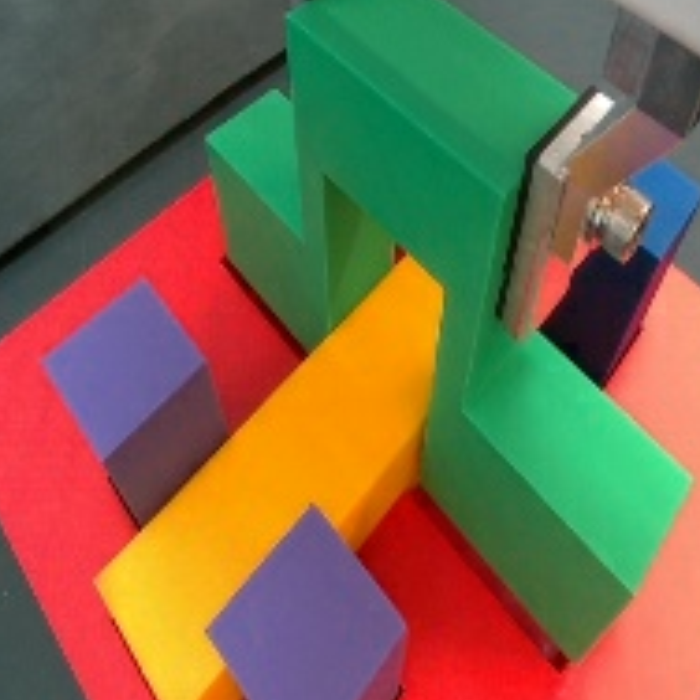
**From the camera, how far is the spot at (448, 117)? I need it in m.**
0.119m.

**Estimate depth: the spot at (578, 314). I need it in m.**
0.194m.

**How far off is the spot at (418, 478) from whoever took this picture? I need it in m.**
0.194m.

**Find the depth of the spot at (590, 452). I need it in m.**
0.147m.

**Does the spot at (273, 634) fall at a range of less than 0.07m from the camera? Write 1 for yes and 0 for no.**
0

**I want to know how far the spot at (31, 94) is from the camera. I need it in m.**
0.303m.

**How far back from the lens is the spot at (228, 485)? I need it in m.**
0.164m.

**I need the actual distance from the spot at (590, 452) to the spot at (418, 478), not the on-screen one. I need it in m.**
0.062m.

